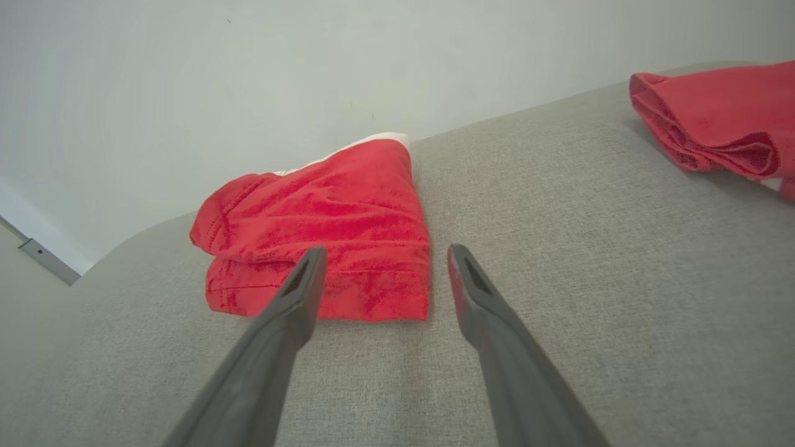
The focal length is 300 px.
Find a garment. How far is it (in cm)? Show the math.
Location: (340, 203)
Opposite edges: (208, 269), (423, 222)
Size in the image = √((423 - 208)² + (269 - 222)²) = 220 px
True size ≈ 15.7 cm
Depth = focal length · true size / size in the image = 300 · 15.7 / 220 = 21.4 cm
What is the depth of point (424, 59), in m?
0.517
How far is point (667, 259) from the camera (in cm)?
15.9
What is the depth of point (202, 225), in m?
0.224
